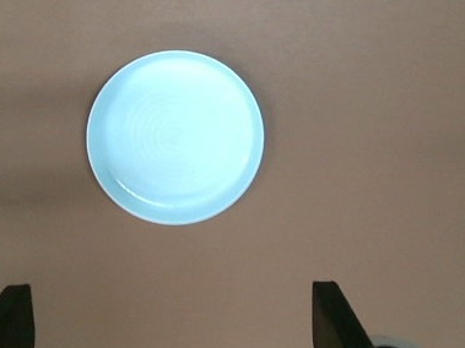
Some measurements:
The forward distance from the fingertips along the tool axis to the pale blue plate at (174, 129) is 348 mm.
